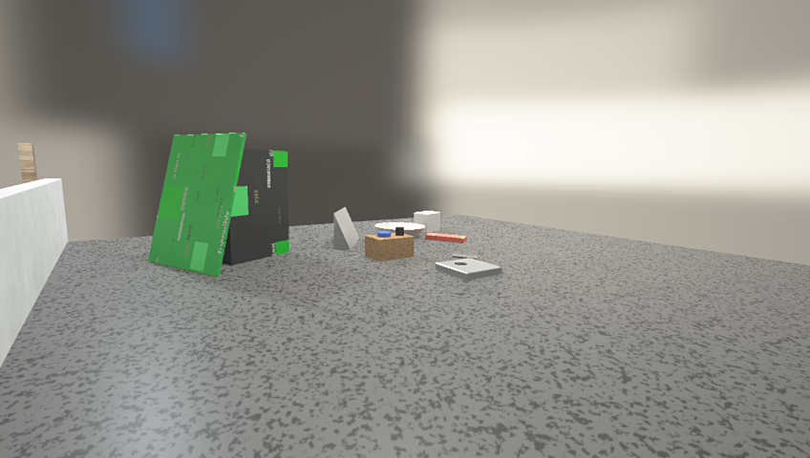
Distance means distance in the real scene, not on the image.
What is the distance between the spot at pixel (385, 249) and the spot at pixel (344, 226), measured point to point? About 13 cm.
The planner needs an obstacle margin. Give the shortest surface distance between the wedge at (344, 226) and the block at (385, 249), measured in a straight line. About 5 cm.
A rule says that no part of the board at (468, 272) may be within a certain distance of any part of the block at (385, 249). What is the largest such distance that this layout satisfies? About 7 cm.
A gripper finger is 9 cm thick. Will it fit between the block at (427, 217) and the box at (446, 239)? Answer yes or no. No.
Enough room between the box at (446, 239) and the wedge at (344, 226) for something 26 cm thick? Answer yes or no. No.
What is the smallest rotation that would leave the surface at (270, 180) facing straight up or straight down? About 90 deg.
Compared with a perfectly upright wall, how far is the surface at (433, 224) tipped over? About 0 deg.
